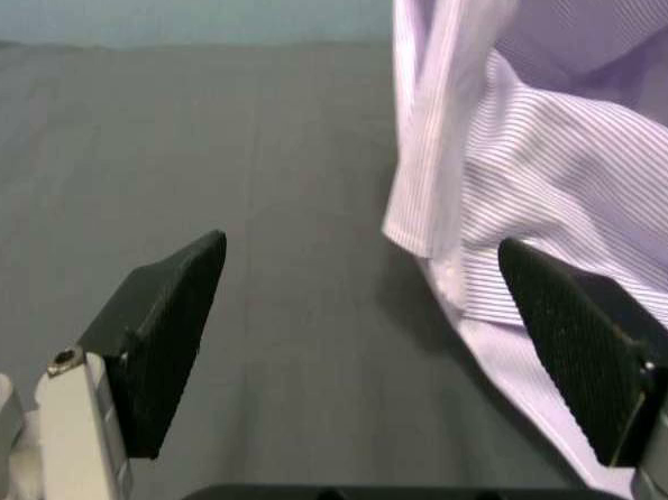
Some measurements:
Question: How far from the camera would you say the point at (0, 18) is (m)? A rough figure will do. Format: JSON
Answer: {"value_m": 0.50}

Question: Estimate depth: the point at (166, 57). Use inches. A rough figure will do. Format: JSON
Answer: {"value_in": 18}

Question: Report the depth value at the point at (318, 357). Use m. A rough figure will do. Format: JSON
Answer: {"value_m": 0.20}

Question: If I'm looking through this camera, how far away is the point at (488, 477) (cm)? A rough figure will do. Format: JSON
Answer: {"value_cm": 17}

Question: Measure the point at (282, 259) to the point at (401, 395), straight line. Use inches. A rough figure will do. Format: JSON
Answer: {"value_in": 4}

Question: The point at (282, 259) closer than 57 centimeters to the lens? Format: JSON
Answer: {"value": true}

